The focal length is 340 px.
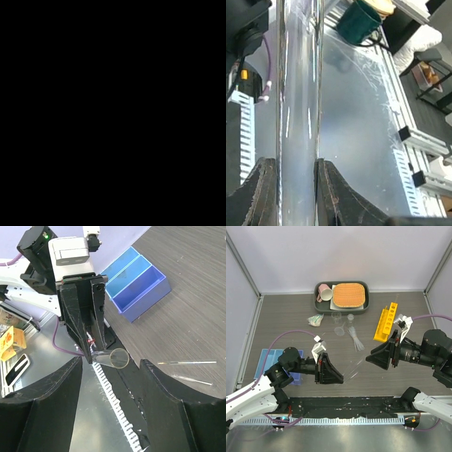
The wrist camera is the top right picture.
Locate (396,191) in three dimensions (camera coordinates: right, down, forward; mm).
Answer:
(109, 152, 665)

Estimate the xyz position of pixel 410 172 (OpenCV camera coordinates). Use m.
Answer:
(0.149, 0.127, 0.737)

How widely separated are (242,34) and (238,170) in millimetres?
175

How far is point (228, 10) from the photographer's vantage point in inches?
15.50

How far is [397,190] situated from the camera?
26.36 inches

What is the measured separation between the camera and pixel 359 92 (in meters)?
0.780

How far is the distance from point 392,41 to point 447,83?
2493 millimetres

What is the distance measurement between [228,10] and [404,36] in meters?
1.269

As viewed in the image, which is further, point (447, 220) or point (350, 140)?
point (350, 140)

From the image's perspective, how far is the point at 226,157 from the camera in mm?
436

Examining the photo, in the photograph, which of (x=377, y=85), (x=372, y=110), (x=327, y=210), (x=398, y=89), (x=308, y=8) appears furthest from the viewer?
(x=398, y=89)

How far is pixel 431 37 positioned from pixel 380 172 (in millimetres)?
1221

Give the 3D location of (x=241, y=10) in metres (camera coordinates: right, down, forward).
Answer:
(-0.116, -0.123, 0.397)

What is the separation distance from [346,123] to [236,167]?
0.934 feet

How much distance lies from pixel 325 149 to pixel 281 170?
0.455 metres

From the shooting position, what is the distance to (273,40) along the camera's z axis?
0.660 meters

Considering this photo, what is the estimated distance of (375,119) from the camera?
0.762 m

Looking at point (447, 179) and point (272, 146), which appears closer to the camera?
point (272, 146)

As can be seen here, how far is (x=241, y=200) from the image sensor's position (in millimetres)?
90

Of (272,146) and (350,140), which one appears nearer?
(272,146)

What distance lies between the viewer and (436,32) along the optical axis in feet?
5.719

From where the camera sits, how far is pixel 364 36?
2.869 ft

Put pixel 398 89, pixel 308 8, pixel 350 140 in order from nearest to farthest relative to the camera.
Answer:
1. pixel 308 8
2. pixel 350 140
3. pixel 398 89
